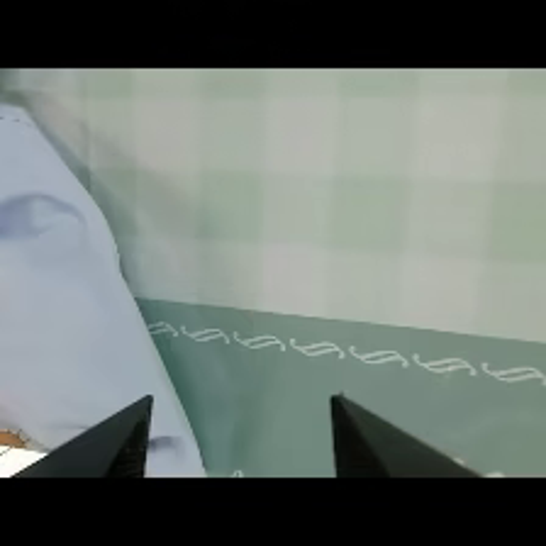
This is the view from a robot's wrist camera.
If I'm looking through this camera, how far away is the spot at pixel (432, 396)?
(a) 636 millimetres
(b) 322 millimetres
b
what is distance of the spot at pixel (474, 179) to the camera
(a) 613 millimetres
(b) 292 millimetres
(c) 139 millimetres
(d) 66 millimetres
b
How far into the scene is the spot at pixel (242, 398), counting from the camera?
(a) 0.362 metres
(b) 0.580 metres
a
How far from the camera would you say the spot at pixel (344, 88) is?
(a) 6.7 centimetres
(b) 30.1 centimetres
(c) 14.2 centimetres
b
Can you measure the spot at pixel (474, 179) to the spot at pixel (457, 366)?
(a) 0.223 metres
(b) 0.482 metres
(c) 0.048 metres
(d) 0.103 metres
d
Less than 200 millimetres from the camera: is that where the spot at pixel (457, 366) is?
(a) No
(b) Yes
a
